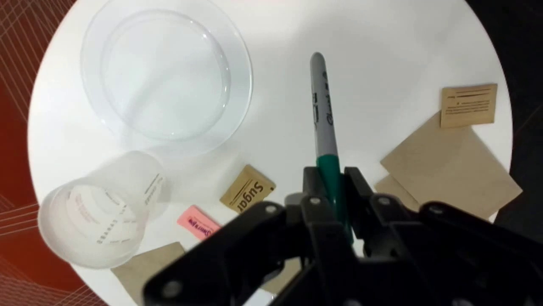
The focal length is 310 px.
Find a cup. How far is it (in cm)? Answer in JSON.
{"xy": [96, 211], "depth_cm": 35.6}
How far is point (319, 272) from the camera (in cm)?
8.1
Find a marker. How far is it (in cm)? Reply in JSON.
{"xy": [323, 118], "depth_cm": 18.8}
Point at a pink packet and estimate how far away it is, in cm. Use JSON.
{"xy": [193, 220], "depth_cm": 41.7}
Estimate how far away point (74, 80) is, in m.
0.357
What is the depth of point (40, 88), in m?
0.361
